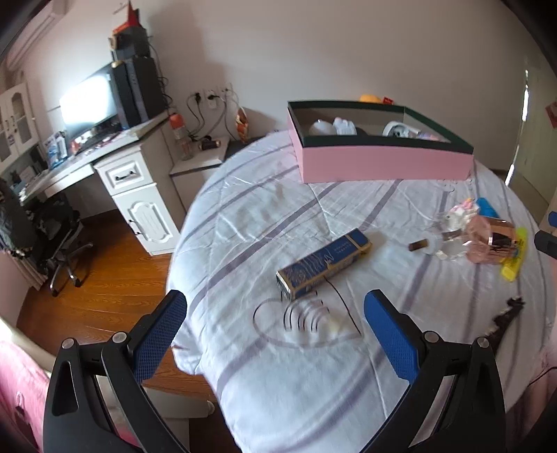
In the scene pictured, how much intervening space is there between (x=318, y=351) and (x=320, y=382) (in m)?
0.021

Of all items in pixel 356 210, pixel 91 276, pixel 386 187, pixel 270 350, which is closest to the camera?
pixel 270 350

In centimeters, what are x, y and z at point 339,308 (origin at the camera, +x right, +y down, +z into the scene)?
(4.5, 5.4, 13.4)

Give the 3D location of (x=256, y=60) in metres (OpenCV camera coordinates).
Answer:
(-0.102, -0.987, 0.967)

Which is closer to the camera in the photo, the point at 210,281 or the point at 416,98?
the point at 210,281

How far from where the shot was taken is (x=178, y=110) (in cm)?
110.2

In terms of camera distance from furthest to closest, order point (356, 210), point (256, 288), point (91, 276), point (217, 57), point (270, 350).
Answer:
point (91, 276), point (217, 57), point (356, 210), point (256, 288), point (270, 350)

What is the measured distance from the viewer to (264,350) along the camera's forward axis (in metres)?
0.120

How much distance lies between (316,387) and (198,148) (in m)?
1.274

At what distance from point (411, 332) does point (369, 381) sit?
0.056 m

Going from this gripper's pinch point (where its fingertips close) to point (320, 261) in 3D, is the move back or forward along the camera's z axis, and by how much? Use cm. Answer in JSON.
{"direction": "forward", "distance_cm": 2.0}

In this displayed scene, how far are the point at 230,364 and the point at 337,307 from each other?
0.080m

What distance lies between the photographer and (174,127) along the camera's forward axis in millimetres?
921

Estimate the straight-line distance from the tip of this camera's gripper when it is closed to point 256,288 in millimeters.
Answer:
27

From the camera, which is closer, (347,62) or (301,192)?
(301,192)

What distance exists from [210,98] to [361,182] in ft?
3.987

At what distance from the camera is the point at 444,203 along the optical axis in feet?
0.662

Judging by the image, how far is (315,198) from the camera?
0.228 m

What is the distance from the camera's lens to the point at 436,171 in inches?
9.15

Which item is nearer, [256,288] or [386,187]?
[256,288]

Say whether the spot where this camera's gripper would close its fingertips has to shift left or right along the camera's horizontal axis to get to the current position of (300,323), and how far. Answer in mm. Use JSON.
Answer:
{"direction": "right", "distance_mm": 18}

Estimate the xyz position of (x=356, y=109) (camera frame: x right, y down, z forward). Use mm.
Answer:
(179, -259, 388)

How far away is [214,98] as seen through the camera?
42.69 inches

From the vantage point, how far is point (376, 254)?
0.163m

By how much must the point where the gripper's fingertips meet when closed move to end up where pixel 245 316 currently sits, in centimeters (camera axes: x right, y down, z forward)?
(-1.9, 2.5, 0.7)

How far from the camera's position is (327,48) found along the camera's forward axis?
0.922 meters

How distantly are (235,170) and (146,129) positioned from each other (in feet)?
2.607
